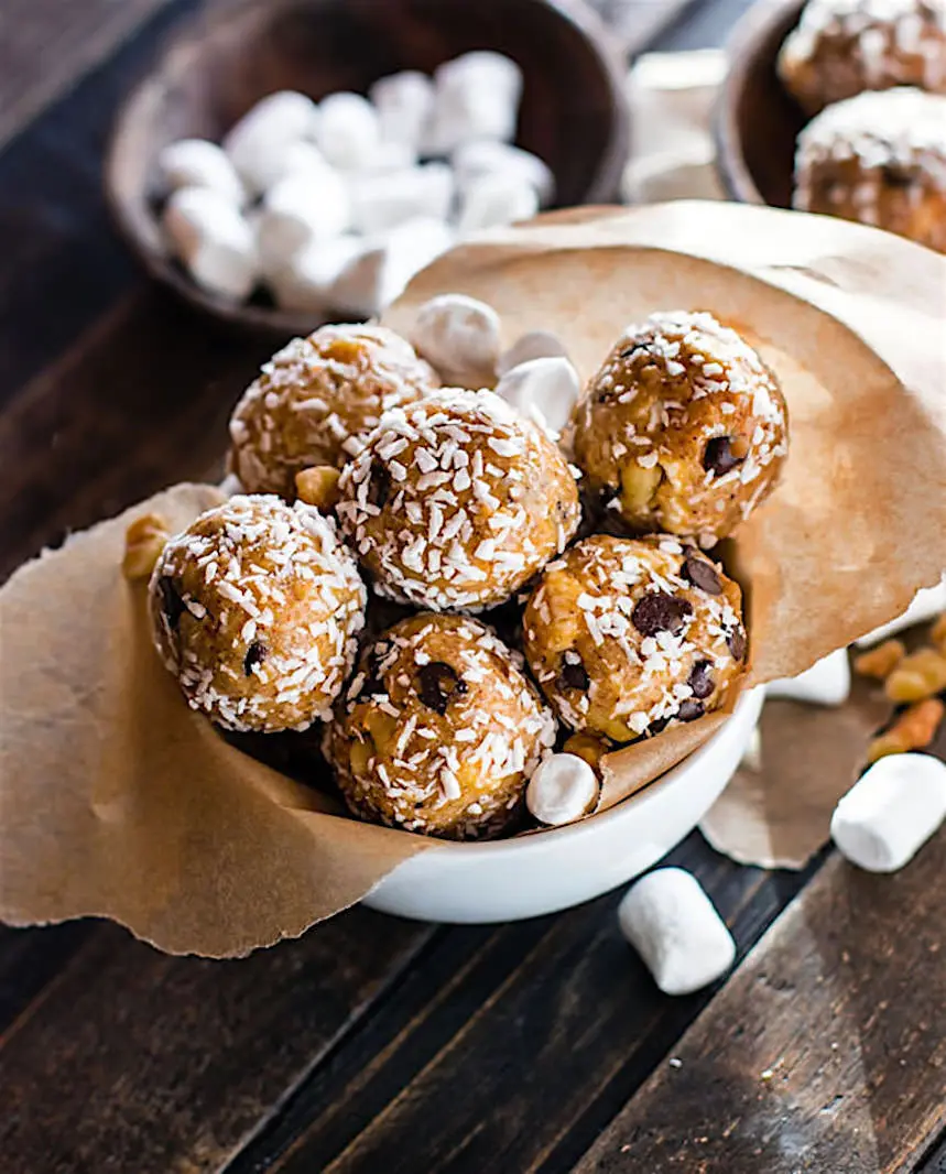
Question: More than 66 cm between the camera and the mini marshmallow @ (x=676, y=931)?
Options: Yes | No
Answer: No

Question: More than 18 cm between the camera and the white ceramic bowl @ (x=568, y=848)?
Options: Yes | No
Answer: Yes

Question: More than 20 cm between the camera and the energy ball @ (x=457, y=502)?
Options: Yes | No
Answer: Yes

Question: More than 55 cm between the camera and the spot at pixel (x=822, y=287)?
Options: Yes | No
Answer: No

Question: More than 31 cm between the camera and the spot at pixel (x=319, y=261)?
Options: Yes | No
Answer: Yes

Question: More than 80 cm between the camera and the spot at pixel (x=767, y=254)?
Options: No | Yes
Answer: No

